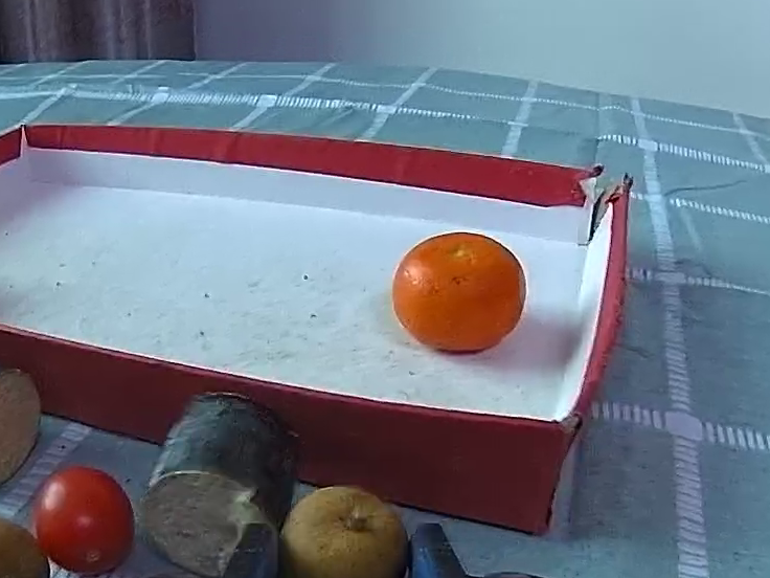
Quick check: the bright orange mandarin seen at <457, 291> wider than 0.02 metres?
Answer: yes
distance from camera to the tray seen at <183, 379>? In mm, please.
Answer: Roughly 200 millimetres.
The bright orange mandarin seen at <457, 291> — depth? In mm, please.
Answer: About 248 millimetres from the camera.
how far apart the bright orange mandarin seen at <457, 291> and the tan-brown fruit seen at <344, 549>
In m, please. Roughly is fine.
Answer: Somewhere around 0.13 metres.
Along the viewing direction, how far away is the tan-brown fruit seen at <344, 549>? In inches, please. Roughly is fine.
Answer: It's roughly 5 inches from the lens.
